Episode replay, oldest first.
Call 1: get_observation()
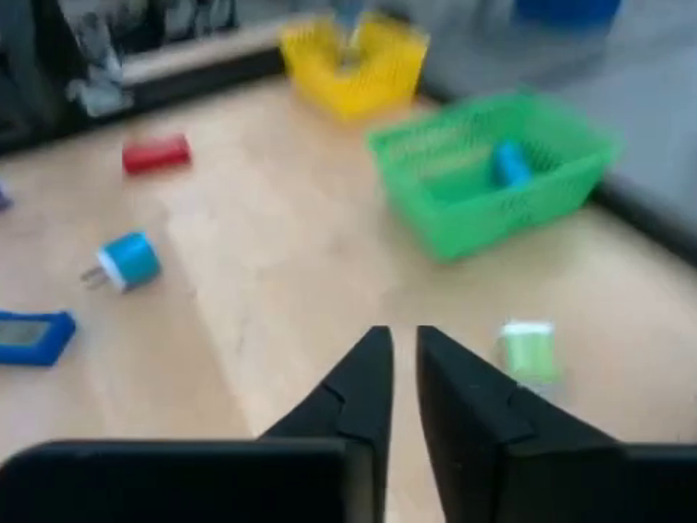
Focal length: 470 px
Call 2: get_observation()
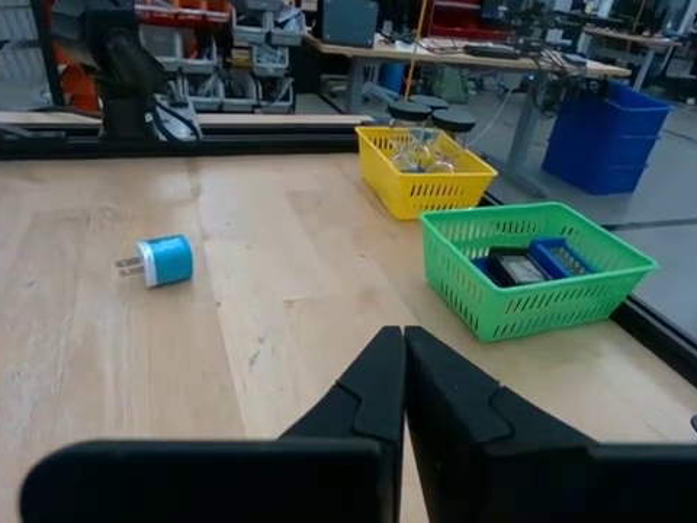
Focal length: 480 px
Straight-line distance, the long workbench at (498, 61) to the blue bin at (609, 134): 88.2 centimetres.
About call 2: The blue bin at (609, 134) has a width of 58.1 centimetres.
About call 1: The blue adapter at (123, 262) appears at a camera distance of 32.6 centimetres.
